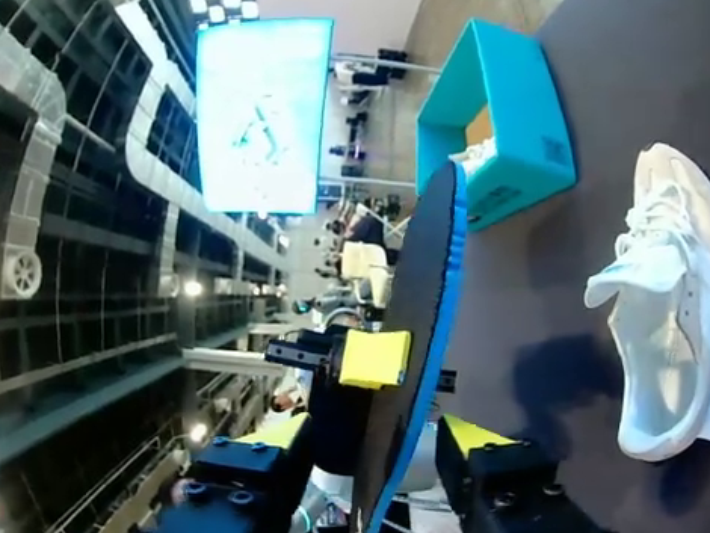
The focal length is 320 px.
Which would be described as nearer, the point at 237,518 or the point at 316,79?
the point at 237,518

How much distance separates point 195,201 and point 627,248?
6211mm

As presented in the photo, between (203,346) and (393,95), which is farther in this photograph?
(203,346)

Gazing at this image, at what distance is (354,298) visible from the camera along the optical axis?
3498 mm

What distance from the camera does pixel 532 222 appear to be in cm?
48.3

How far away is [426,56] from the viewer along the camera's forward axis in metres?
3.679

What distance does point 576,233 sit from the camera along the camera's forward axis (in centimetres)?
36.9

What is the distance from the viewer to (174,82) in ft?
13.162

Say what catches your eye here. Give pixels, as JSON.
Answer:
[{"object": "insole", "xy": [425, 278]}, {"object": "shoe", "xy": [672, 308]}]

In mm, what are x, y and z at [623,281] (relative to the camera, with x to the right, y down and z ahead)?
(160, 4, 141)

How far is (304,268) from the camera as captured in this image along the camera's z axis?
21.450 ft

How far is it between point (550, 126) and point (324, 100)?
4.006 ft

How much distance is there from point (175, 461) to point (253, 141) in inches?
217.18

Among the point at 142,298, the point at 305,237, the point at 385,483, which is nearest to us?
the point at 385,483

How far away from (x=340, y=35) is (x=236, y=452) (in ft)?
20.307

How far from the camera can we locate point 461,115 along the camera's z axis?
686 millimetres

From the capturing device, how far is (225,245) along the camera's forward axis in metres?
6.578

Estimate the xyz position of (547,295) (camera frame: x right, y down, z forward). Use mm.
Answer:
(299, 39, 430)
